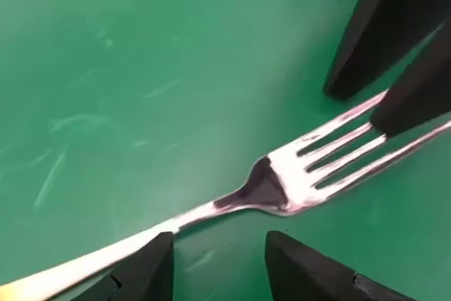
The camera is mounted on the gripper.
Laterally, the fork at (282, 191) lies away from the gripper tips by 1.0 in right.
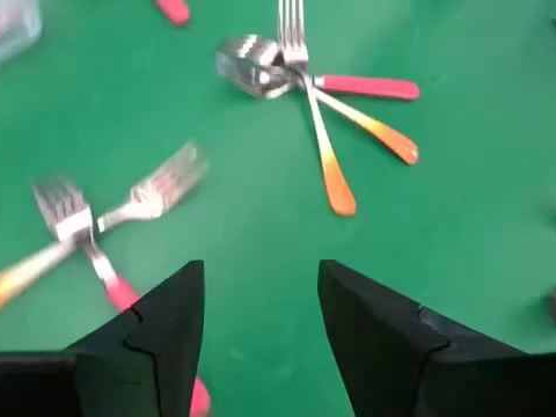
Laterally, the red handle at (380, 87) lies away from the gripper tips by 5.1 in right.
